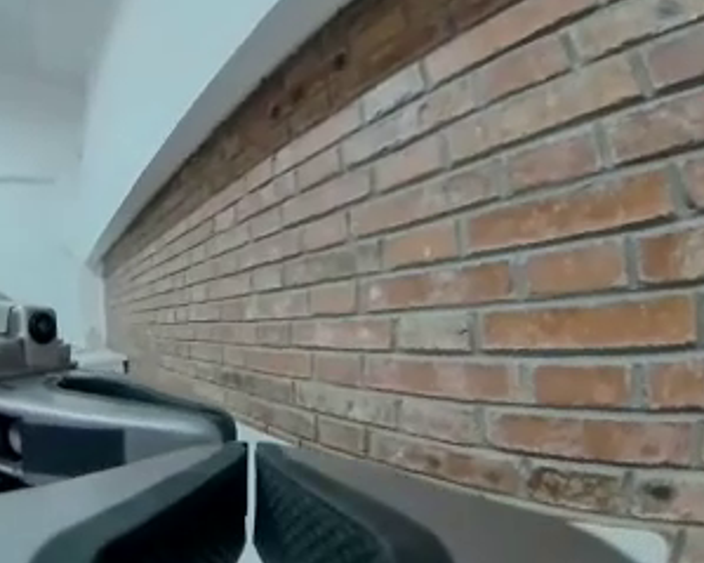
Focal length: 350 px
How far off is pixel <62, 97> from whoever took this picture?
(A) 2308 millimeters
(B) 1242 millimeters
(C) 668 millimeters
(A) 2308 millimeters
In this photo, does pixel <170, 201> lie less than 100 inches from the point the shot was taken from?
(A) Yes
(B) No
(A) Yes
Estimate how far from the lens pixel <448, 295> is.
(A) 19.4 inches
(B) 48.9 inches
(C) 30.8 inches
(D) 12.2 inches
(A) 19.4 inches
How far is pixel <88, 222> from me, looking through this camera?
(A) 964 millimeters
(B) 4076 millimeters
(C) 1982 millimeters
(C) 1982 millimeters
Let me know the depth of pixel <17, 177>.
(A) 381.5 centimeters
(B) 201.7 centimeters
(B) 201.7 centimeters
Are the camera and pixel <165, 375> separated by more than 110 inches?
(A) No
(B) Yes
(A) No
